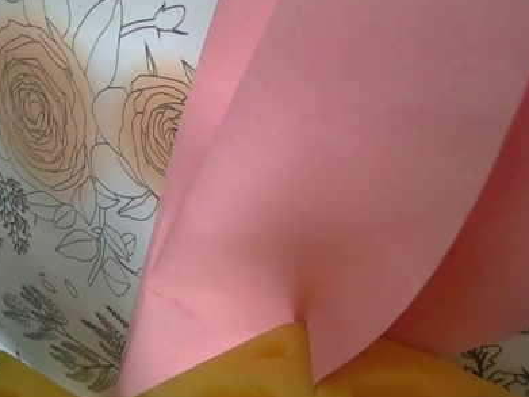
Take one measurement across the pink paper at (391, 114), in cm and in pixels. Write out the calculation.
Actual size ≈ 3.5 cm
Opposite edges: (252, 55), (494, 158)
Size in pixels = √((494 − 252)² + (158 − 55)²) = 263 px
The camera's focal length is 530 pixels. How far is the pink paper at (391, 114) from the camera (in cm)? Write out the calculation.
Distance from the camera = focal length × actual size ÷ size in pixels = 530 × 3.5 ÷ 263 = 7.1 cm
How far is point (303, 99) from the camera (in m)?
0.072
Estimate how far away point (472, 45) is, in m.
0.061
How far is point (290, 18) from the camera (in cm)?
7.1
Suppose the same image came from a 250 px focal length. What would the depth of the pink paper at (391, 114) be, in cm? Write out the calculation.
Distance from the camera = focal length × actual size ÷ size in pixels = 250 × 3.5 ÷ 263 = 3.3 cm
